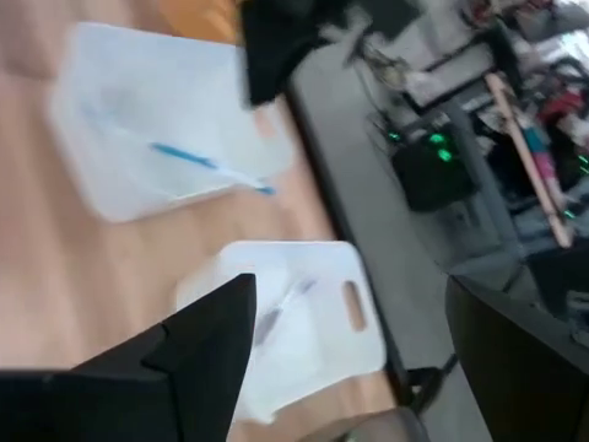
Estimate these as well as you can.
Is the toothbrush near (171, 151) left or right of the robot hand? left
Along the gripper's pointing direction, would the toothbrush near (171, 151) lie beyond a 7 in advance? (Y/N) Y
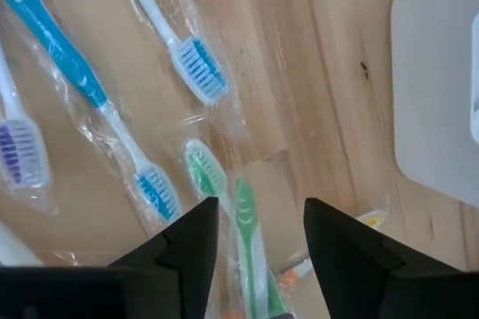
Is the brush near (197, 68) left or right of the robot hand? left
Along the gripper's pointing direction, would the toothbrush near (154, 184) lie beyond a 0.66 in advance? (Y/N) Y
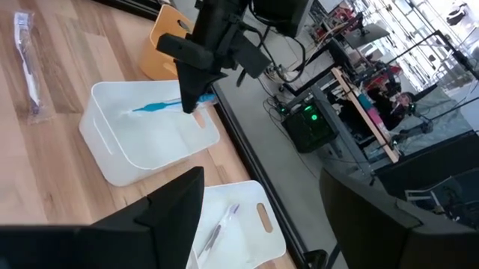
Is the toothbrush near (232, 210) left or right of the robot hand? left
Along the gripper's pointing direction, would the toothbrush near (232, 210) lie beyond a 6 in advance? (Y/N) Y
